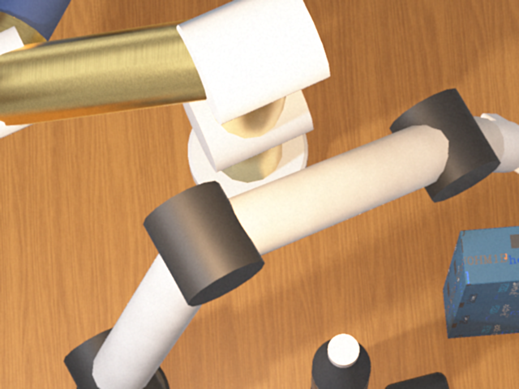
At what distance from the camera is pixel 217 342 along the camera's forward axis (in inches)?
100.69

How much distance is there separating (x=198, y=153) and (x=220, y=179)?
3.8 centimetres

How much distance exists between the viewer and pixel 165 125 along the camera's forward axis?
8.590 feet

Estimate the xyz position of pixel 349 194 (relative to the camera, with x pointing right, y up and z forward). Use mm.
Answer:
(81, 0, 2159)

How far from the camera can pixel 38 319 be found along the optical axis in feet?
8.42

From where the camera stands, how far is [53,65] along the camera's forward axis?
2.22 m

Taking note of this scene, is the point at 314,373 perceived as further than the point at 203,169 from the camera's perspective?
No

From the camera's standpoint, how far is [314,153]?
2.61 metres

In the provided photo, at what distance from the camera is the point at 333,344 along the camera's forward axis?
2.32 meters

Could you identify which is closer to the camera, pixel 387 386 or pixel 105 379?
pixel 105 379

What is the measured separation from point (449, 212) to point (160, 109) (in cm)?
33.7

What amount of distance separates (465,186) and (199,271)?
0.37 meters

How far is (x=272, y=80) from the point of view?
2118mm

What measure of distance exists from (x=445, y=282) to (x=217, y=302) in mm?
248

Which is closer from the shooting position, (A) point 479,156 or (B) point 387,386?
(A) point 479,156

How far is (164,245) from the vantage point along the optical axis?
2.06 metres

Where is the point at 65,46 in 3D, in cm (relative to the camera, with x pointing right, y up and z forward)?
(-18.2, 13.8, 222.7)
